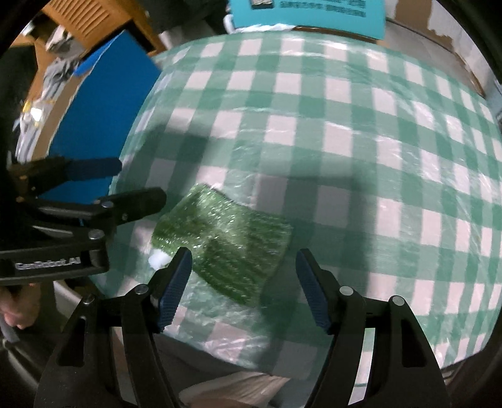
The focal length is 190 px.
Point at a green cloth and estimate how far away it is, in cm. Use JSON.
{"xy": [237, 245], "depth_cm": 16.7}
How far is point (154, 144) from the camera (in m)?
0.211
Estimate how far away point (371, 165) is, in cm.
15.8
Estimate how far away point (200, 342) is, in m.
0.135
